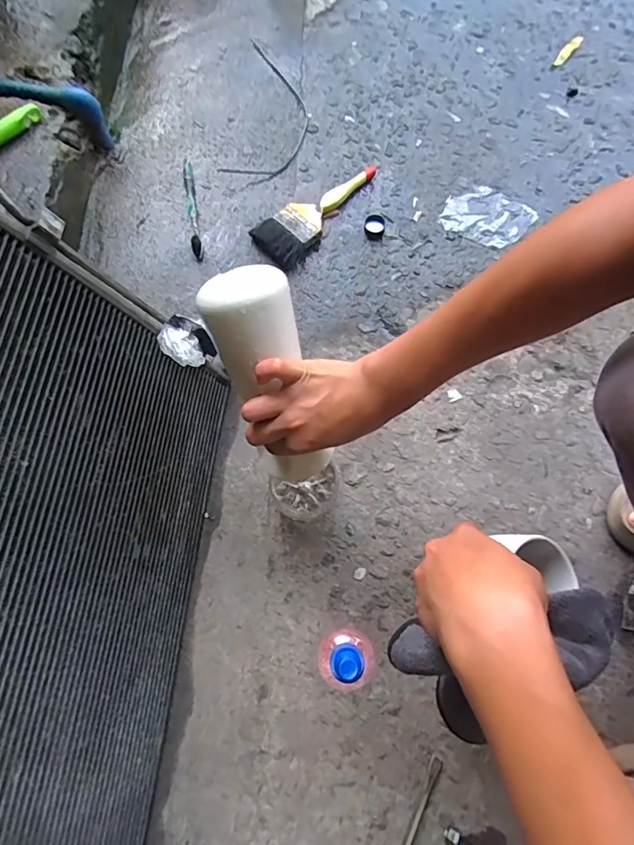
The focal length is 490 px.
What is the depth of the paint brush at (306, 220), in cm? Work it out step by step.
Edges: (270, 260), (375, 166)
True span across the line of sight ≈ 20.3 cm
Span in pixels = √((375 − 270)² + (260 − 166)²) = 141 px
Distance from the camera = focal length × true span / span in pixels = 490 × 20.3 / 141 = 70.5 cm
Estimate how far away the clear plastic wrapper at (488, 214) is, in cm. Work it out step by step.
Edges: (447, 199), (528, 232)
True span across the line of sight ≈ 12.6 cm
Span in pixels = √((528 − 447)² + (232 − 199)²) = 87 px
Distance from the camera = focal length × true span / span in pixels = 490 × 12.6 / 87 = 71.0 cm
